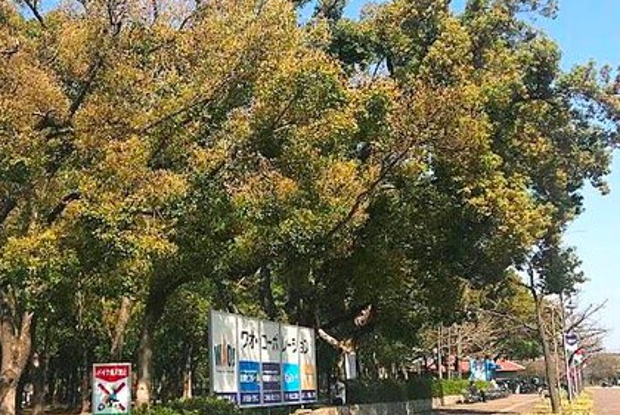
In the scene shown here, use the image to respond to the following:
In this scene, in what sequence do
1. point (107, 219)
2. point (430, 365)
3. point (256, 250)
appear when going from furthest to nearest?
point (430, 365), point (256, 250), point (107, 219)

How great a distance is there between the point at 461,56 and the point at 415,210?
14.5 feet

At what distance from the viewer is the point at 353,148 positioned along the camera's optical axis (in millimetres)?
23555

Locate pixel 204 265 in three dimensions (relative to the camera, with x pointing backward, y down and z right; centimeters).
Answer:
(-1637, 107, -196)

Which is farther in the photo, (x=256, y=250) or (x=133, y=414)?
(x=256, y=250)

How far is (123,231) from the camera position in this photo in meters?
14.4

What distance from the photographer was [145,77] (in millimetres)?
16854

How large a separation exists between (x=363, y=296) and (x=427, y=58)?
7396mm

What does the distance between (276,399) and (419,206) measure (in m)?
8.38

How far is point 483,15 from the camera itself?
27.0 metres

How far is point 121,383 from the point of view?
47.7ft

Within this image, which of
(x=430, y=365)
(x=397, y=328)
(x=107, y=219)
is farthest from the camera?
(x=430, y=365)

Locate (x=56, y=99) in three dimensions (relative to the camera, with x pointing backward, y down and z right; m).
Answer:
(-15.35, -1.90, -4.46)

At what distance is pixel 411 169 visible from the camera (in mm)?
23355

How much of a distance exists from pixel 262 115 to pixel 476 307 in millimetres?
27160

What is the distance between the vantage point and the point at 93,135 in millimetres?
15466

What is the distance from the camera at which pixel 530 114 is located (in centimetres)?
2749

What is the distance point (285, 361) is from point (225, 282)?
22.9 feet

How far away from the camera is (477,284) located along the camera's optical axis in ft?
100

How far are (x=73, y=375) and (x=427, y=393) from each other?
20.3 metres

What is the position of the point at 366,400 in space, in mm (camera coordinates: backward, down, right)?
(-31815, 6894, 2013)

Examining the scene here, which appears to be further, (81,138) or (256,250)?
(256,250)

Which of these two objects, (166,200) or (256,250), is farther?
(256,250)
